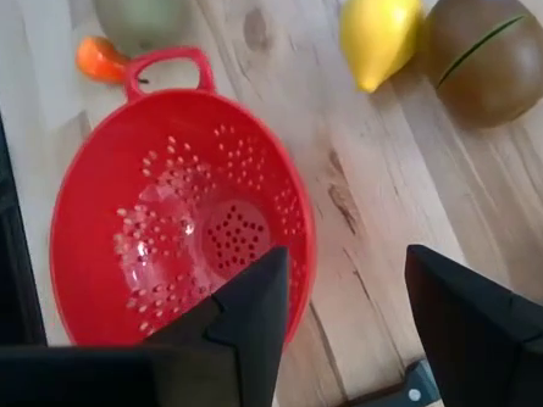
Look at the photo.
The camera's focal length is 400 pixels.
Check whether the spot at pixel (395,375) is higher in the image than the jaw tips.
No.
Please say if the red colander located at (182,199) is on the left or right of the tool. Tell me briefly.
Left!
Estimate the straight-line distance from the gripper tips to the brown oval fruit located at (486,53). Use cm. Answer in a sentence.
The fingertips are 11.3 centimetres from the brown oval fruit located at (486,53).
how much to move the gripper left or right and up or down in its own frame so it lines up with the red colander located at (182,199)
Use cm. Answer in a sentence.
The alignment correction needed for the red colander located at (182,199) in gripper coordinates is 9.2 centimetres to the left and 3.2 centimetres down.
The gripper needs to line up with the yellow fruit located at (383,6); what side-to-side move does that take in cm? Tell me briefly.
2.1 centimetres to the right or so.
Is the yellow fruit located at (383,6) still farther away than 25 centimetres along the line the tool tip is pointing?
no
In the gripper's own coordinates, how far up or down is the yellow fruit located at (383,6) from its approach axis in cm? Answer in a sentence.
The yellow fruit located at (383,6) is 7.3 centimetres up.
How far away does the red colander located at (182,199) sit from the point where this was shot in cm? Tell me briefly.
Around 23.8 centimetres.
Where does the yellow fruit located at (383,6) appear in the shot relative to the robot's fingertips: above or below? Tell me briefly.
In the shot, the yellow fruit located at (383,6) is above the robot's fingertips.
